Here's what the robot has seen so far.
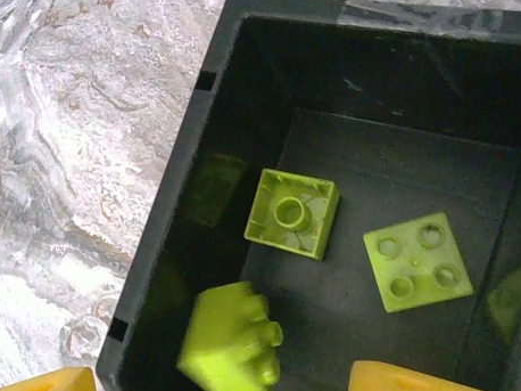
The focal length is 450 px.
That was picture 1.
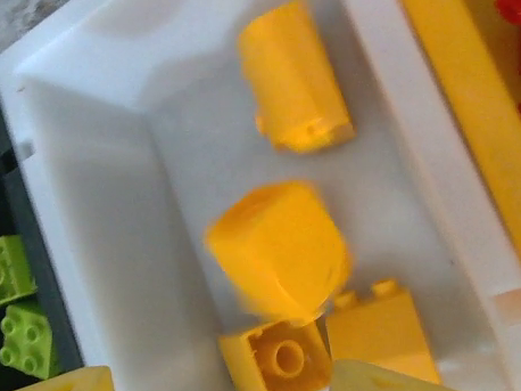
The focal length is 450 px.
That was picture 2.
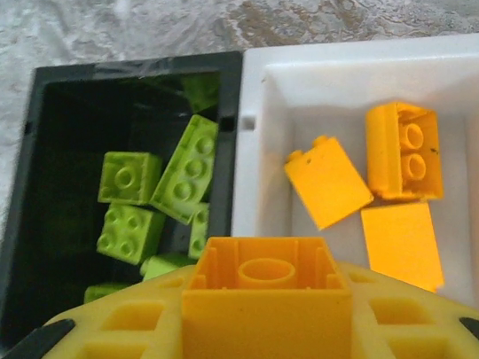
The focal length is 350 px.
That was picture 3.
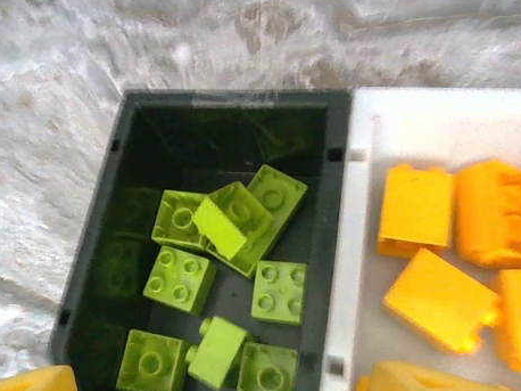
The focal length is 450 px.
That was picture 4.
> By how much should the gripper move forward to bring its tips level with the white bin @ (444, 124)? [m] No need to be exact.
0.13 m
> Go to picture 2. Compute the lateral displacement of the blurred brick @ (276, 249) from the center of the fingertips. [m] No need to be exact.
0.02 m to the right
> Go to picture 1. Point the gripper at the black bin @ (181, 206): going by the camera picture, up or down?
up
